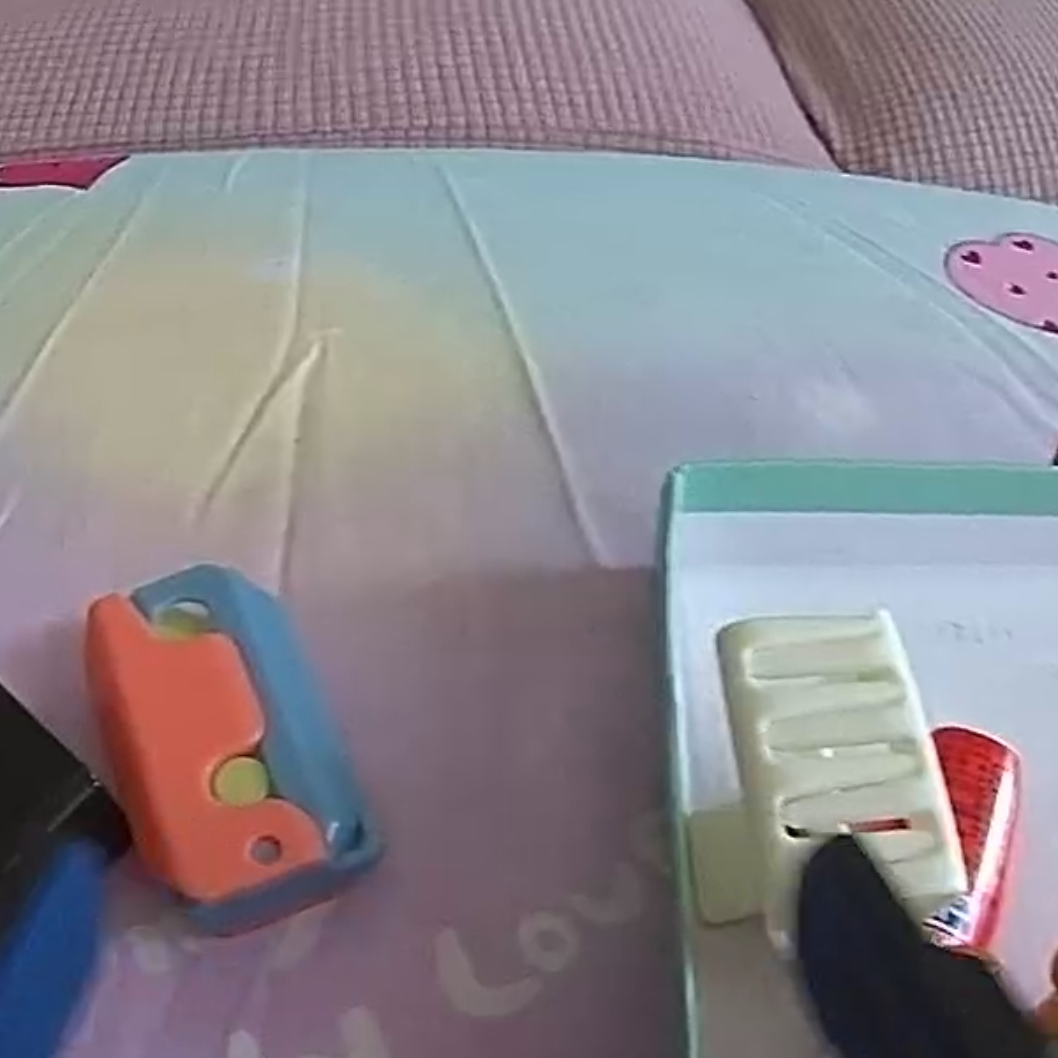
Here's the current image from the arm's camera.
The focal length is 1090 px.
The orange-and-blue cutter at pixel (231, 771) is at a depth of 18.8 centimetres.
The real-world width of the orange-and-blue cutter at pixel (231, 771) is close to 4.1 centimetres.
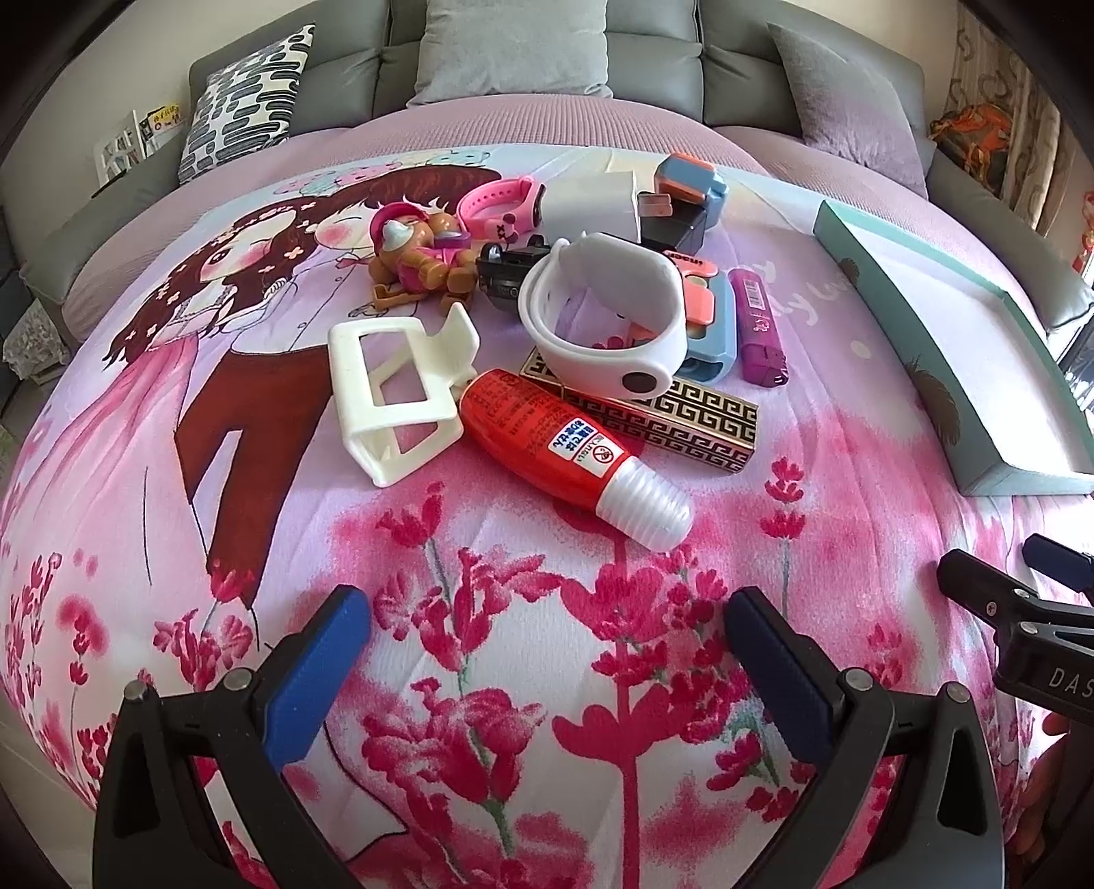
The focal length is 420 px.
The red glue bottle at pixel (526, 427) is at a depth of 11.6 centimetres.
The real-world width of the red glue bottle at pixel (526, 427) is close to 2.3 centimetres.
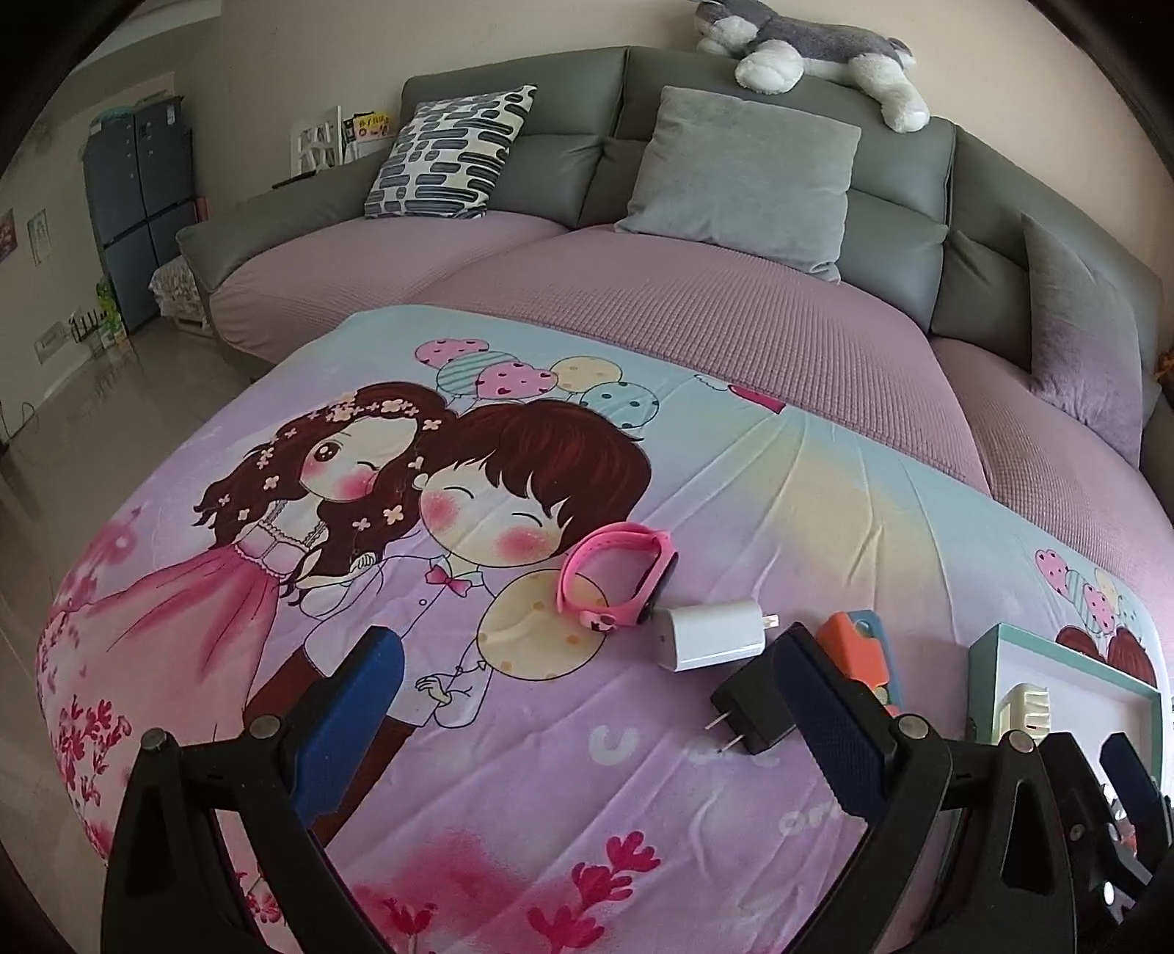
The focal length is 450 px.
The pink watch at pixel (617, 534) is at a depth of 23.4 centimetres.
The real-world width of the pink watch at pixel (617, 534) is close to 5.0 centimetres.
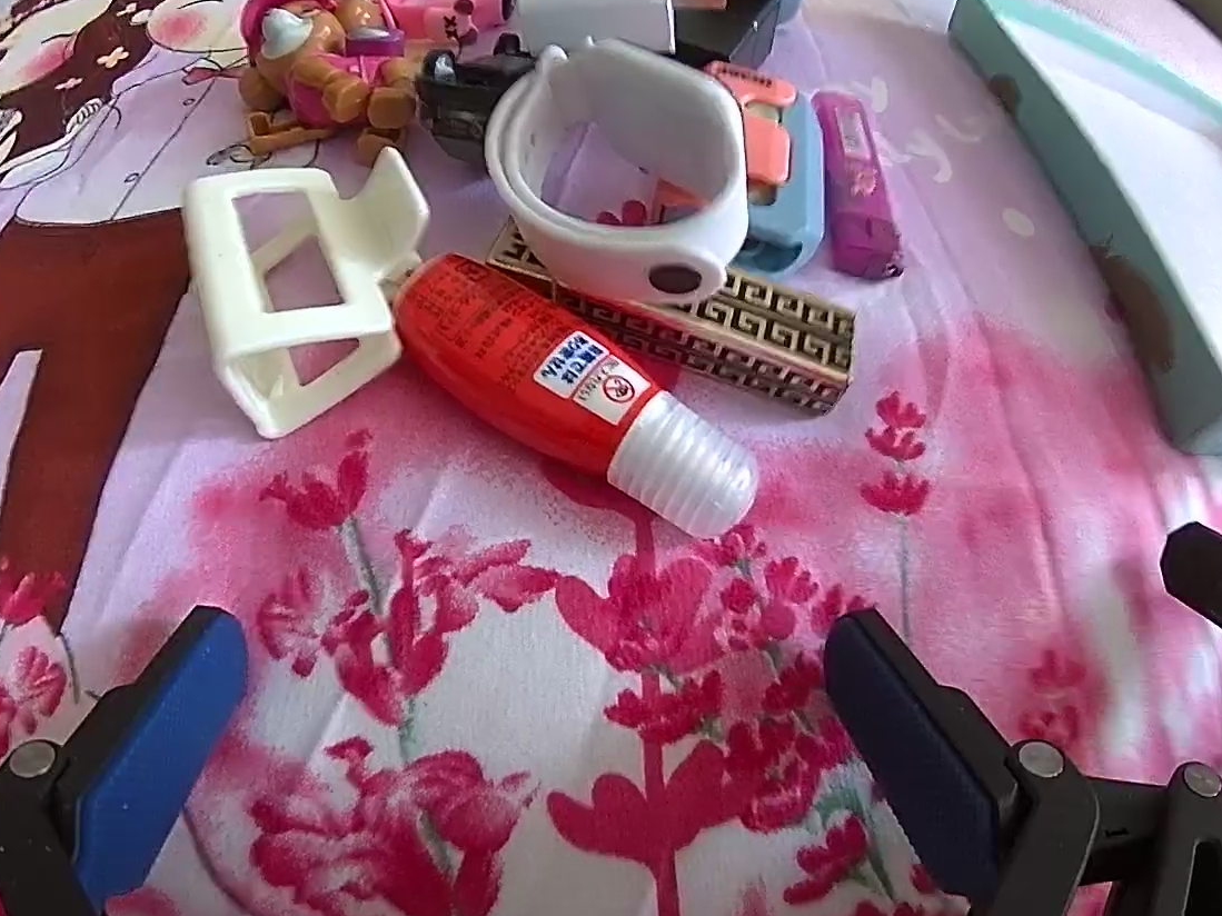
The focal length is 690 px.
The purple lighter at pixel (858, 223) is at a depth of 15.8 centimetres.
